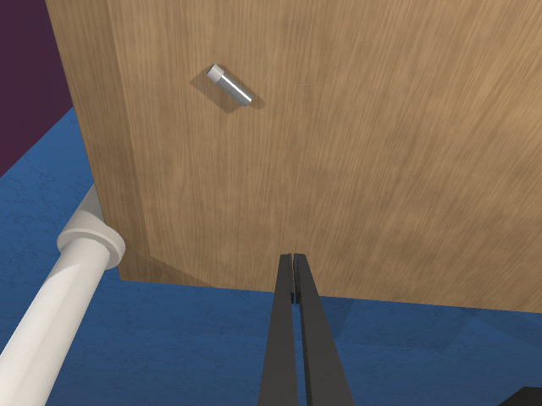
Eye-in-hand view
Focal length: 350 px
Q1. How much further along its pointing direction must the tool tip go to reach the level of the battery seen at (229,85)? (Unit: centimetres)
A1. approx. 24.4 cm

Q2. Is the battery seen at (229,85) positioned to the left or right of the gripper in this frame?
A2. left

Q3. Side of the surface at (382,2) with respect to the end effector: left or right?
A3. right

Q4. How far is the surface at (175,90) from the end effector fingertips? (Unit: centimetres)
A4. approx. 28.3 cm

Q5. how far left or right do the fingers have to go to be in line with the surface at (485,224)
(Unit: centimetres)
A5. right by 29.2 cm

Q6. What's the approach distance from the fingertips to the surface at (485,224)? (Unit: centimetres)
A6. approx. 24.1 cm

